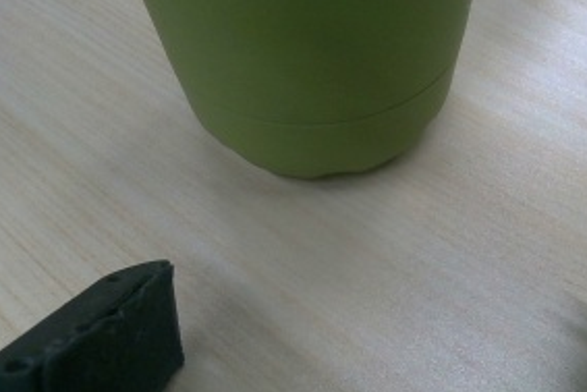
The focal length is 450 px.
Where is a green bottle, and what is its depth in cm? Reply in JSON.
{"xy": [314, 73], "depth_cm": 8.0}
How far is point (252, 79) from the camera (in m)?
0.082
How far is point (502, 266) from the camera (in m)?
0.107
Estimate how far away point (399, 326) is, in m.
0.100
